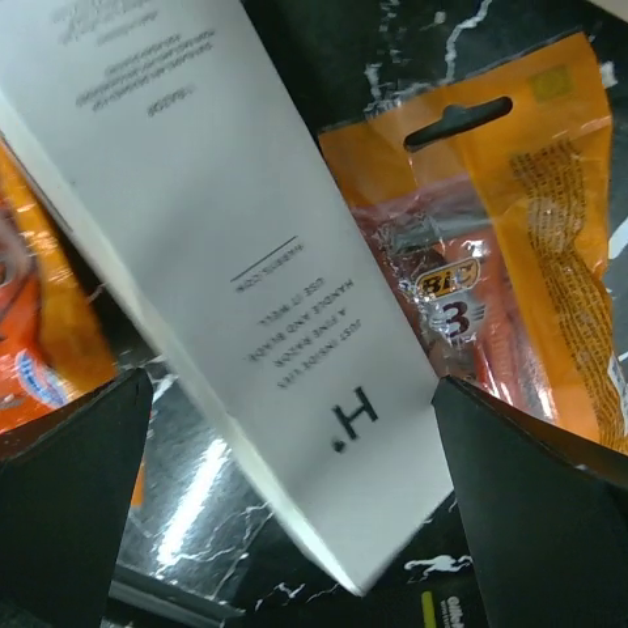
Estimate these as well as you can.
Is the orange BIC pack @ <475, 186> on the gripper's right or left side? right
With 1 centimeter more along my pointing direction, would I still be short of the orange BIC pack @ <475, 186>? yep
